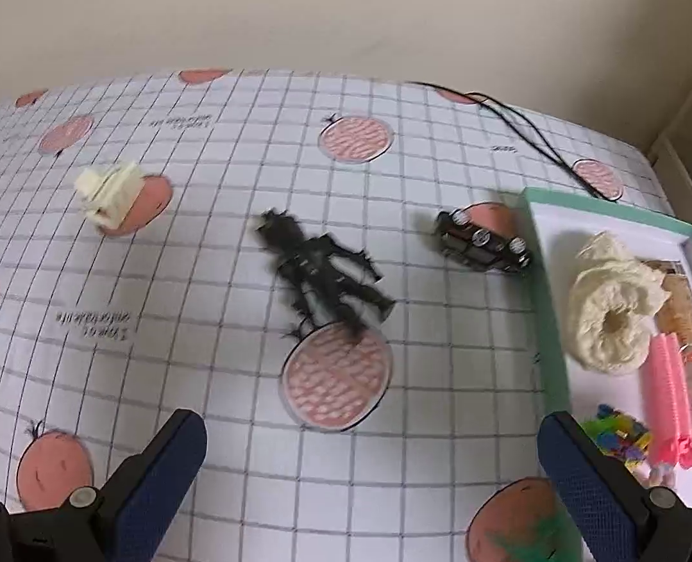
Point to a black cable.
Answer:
(526, 131)

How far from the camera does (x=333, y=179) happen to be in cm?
31.2

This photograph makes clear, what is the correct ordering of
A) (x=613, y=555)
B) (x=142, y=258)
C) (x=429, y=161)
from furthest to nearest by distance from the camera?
(x=429, y=161)
(x=142, y=258)
(x=613, y=555)

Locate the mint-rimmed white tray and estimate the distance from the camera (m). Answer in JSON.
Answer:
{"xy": [553, 373], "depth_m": 0.223}

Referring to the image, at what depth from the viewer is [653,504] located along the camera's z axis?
0.05 metres

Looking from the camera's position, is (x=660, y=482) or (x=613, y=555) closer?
(x=613, y=555)

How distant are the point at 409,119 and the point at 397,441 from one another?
0.969 ft

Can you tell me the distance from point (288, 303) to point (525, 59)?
1.407 ft

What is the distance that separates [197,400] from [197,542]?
3.34 inches

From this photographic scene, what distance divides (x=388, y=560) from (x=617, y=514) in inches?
6.34

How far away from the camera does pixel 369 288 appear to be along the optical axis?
0.24 meters

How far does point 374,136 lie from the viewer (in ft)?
1.13

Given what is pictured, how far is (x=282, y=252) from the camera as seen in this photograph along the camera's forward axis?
0.25 m

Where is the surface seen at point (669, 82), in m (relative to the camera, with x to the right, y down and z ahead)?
(0.451, -0.296, 0.365)

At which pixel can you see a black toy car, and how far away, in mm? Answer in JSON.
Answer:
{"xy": [482, 241], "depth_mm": 254}

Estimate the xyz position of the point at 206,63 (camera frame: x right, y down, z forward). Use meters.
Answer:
(-0.189, -0.292, 0.449)

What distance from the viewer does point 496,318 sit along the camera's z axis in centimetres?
25.7

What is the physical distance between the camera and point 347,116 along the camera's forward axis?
358 mm

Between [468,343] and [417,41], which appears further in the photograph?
[417,41]

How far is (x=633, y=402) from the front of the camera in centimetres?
22.4
